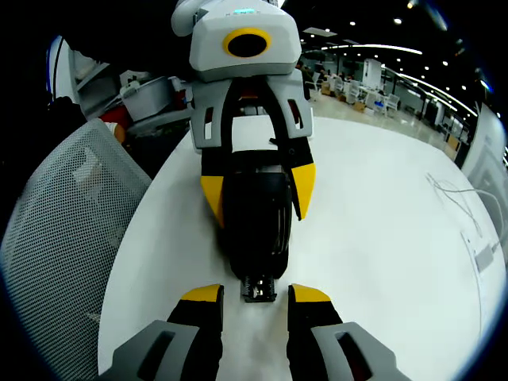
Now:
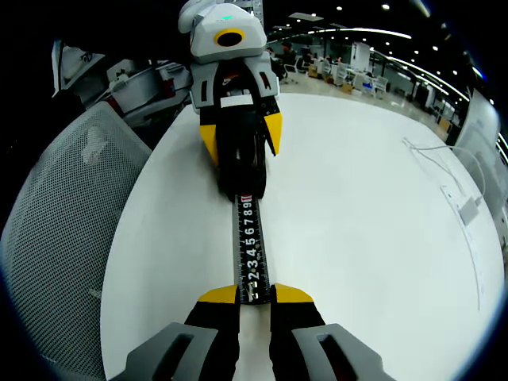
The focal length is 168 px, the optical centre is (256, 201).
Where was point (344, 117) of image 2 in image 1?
[367, 150]
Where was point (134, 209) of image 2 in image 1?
[128, 259]
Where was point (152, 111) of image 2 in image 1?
[163, 122]
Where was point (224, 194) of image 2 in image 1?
[231, 260]
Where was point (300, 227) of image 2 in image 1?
hidden
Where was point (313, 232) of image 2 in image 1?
hidden
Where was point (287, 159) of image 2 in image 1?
[309, 214]
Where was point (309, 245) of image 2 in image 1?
hidden
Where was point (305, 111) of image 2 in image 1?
[326, 141]
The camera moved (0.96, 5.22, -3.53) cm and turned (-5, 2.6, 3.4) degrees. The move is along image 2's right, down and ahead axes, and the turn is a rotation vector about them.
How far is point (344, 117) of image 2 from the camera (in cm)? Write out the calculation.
Same point in image 1: (367, 150)
Lens distortion: too large to triangulate
Depth ~ 32.9 cm
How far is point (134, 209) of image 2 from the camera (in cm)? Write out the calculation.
Same point in image 1: (128, 259)
Lens distortion: too large to triangulate
Depth ~ 17.9 cm
